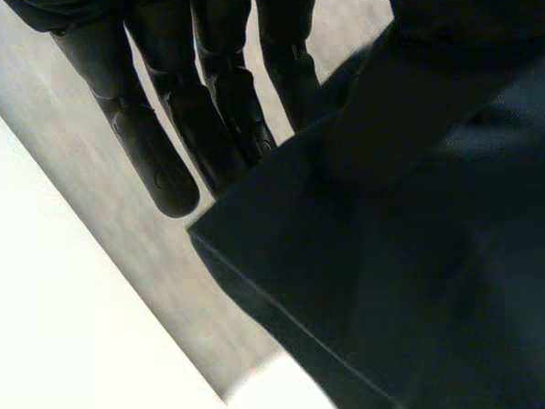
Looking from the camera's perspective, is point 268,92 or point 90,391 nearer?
point 90,391

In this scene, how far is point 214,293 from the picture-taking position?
74.2cm

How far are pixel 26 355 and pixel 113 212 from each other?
315 millimetres

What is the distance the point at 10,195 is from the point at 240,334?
1.633ft

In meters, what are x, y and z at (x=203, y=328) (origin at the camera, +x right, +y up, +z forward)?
(-0.144, -0.259, 0.746)

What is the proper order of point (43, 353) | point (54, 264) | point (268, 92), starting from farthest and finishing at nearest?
point (268, 92) → point (54, 264) → point (43, 353)

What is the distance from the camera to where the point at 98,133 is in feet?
2.330

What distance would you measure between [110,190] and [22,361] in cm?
35.0

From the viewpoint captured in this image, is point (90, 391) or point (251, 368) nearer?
point (90, 391)

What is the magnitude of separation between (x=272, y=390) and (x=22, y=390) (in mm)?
395

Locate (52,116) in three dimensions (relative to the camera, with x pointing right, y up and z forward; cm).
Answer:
(-43.4, 17.4, 70.4)

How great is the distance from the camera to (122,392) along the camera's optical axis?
1.810 feet

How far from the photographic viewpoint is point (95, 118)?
70.8cm

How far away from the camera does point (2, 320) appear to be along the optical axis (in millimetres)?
466

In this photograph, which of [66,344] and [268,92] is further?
[268,92]

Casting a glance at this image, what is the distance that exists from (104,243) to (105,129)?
0.230 metres

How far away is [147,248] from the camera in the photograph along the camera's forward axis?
0.730 meters

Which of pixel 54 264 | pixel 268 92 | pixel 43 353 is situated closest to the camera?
pixel 43 353

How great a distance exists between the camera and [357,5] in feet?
2.339

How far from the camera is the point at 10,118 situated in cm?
70.0

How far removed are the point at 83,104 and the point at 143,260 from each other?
0.330 m

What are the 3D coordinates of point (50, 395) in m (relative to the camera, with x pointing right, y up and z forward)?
(-0.291, -0.251, 0.462)

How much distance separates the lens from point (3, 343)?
450mm
